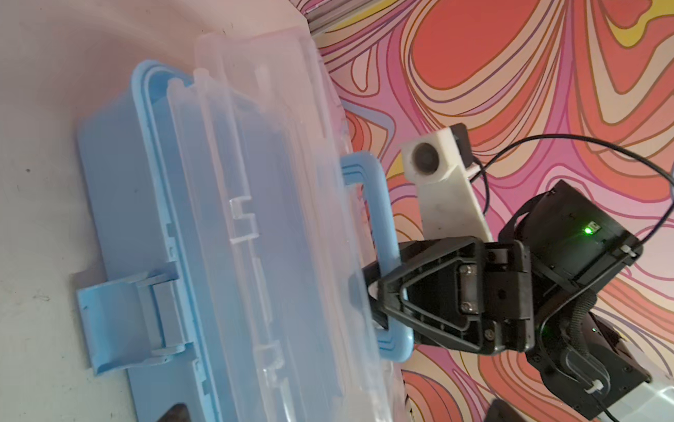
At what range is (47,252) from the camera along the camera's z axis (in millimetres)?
190

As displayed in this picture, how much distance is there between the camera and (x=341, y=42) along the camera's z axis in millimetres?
767

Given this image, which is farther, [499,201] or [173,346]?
[499,201]

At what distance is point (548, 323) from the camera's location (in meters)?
0.263

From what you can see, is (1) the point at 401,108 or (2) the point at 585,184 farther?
(1) the point at 401,108

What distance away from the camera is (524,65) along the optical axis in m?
0.637

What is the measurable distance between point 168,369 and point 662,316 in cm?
74.4

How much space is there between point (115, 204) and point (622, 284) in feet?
2.420

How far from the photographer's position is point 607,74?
0.591 meters

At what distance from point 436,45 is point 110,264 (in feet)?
2.213

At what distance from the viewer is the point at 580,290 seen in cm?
24.7

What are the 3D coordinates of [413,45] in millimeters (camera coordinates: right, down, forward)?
(153, -309, 710)

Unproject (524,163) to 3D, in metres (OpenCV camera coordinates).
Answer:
(0.343, -0.080, 0.639)

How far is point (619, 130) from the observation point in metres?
0.585

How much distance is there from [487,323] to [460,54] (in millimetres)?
596

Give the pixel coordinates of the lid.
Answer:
[282, 272]

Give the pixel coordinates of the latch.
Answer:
[127, 319]

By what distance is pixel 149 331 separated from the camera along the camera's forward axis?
0.176m

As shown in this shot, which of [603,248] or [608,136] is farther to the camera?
[608,136]
